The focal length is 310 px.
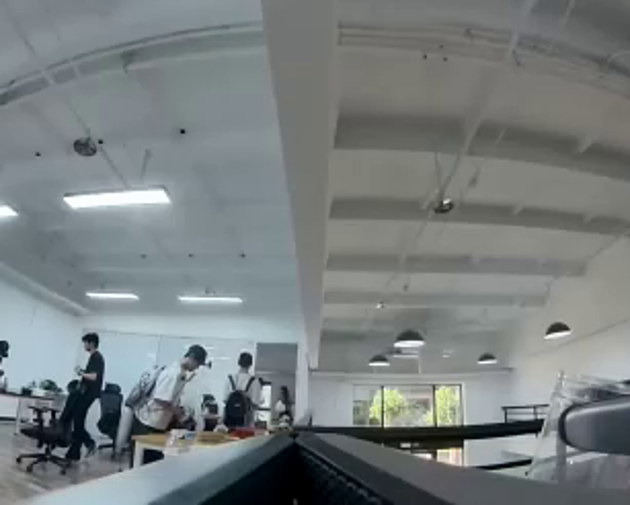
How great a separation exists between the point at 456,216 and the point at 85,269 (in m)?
7.65

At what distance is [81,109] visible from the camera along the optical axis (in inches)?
106.63

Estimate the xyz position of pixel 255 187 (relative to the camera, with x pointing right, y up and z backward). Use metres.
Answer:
(-0.789, 0.876, -4.095)

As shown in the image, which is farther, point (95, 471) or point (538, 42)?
point (95, 471)

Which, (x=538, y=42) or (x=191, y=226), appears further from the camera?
(x=191, y=226)

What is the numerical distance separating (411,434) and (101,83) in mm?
3878

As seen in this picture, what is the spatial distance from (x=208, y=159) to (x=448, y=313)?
599.7 cm

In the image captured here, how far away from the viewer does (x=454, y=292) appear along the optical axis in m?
6.57

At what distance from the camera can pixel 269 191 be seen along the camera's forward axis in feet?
13.66

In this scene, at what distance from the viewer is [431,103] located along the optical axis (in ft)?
9.33

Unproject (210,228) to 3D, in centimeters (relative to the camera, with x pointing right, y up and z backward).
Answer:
(-173.2, 41.3, -499.4)

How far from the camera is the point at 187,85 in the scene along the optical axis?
8.655 ft

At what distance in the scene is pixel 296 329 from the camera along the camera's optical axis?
20.693 feet

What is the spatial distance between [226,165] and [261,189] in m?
0.61

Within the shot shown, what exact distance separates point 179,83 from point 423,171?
9.556 feet

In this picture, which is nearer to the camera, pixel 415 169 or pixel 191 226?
pixel 415 169

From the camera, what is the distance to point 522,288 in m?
6.51

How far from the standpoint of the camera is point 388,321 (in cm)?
673.4

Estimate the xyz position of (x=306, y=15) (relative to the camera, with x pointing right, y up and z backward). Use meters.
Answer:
(-0.017, 0.737, -0.853)

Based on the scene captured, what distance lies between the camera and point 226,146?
3.41 meters

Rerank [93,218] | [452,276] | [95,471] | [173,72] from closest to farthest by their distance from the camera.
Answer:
[173,72], [95,471], [93,218], [452,276]

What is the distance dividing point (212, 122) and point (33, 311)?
566.4 centimetres

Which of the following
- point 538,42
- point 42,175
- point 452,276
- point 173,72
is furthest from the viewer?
point 452,276
